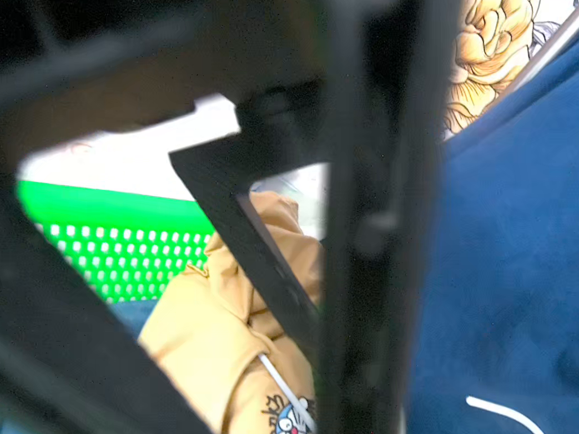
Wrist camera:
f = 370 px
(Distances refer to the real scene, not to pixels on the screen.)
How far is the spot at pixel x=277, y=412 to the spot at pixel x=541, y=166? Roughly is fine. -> 25 centimetres
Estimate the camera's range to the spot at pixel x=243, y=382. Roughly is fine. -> 22 centimetres
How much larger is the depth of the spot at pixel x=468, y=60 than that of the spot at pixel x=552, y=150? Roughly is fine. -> 32 centimetres
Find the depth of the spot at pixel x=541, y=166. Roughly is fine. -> 26 centimetres
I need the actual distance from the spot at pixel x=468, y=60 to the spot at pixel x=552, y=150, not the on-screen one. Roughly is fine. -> 38 centimetres
